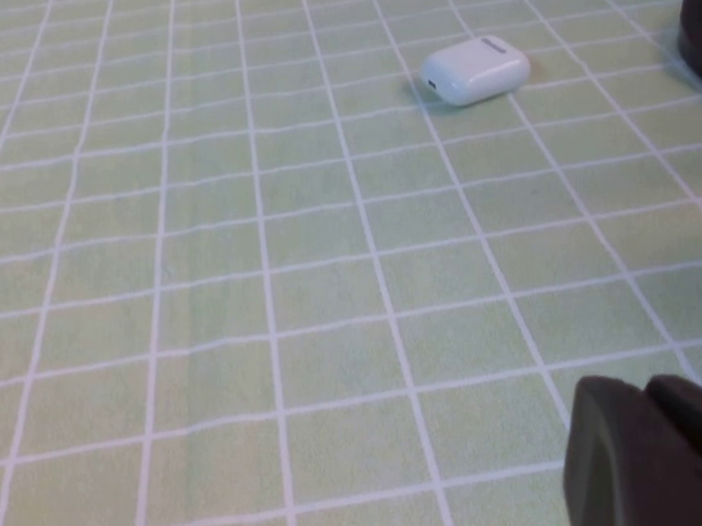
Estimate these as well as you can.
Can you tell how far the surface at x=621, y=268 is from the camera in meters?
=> 0.324
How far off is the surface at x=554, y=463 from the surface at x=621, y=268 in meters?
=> 0.103
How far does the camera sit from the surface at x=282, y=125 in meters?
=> 0.440
